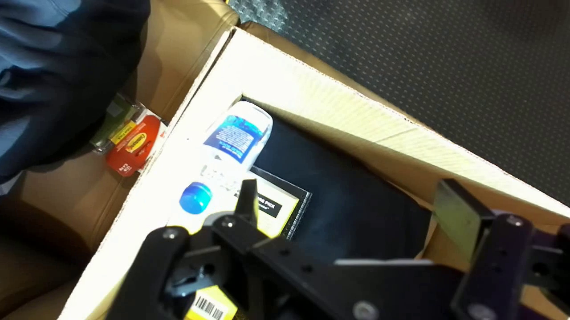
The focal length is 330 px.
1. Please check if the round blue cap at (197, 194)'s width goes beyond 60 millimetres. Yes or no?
no
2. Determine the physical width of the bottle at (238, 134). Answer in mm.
57 millimetres
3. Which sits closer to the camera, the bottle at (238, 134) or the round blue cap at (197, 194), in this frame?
the round blue cap
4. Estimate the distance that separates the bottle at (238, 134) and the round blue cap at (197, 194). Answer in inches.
3.6 inches
